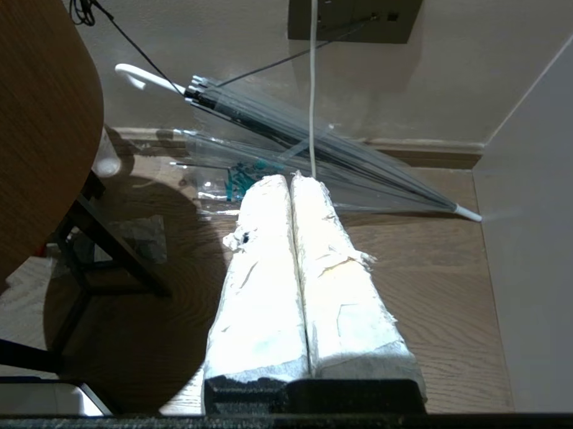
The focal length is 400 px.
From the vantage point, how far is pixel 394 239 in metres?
0.807

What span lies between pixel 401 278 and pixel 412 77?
36.0cm

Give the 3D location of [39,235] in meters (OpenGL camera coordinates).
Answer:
(-0.199, -0.017, -0.308)

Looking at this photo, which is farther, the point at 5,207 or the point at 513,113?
the point at 513,113

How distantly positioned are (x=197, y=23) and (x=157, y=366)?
555 mm

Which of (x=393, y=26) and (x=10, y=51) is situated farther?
(x=393, y=26)

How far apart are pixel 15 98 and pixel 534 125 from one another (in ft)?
2.319

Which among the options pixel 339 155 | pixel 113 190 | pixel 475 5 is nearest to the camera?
pixel 475 5

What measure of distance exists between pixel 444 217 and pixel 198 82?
0.541m

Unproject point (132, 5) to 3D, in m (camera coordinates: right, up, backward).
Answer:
(-0.217, 0.295, -0.546)

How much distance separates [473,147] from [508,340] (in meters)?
0.366

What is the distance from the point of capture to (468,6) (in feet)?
1.778

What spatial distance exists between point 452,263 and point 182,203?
541 millimetres

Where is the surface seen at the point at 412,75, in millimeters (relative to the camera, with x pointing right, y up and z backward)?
(201, 223, -658)

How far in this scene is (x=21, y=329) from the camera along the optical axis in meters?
0.691

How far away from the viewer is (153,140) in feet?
2.712

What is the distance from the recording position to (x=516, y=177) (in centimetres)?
70.8

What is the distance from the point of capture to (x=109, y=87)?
692 mm

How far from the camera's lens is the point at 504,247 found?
735 mm

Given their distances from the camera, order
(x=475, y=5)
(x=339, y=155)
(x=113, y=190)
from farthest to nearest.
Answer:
(x=113, y=190)
(x=339, y=155)
(x=475, y=5)

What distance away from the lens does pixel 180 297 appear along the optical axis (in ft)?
2.378

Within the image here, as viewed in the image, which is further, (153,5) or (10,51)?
(153,5)

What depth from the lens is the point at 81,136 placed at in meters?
0.327
